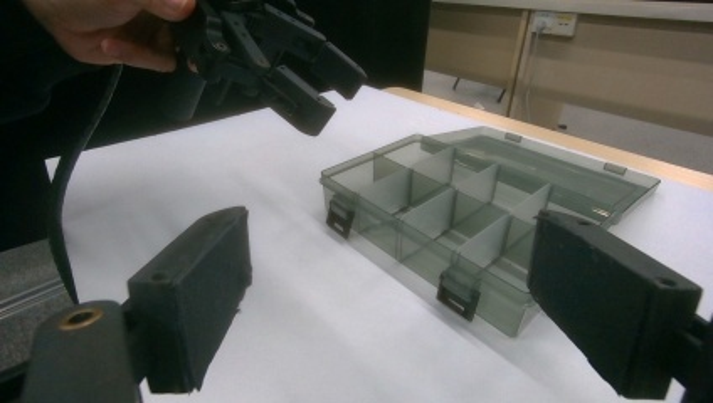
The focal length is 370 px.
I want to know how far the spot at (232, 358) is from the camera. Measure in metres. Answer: Looks like 0.210 metres.
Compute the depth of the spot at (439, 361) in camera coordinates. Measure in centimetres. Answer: Approximately 20.6 centimetres.
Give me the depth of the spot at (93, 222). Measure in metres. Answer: 0.324 metres.
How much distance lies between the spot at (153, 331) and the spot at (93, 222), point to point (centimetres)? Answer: About 32.8 centimetres.
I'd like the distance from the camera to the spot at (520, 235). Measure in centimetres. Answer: About 25.7 centimetres.
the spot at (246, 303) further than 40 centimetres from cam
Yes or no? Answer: no
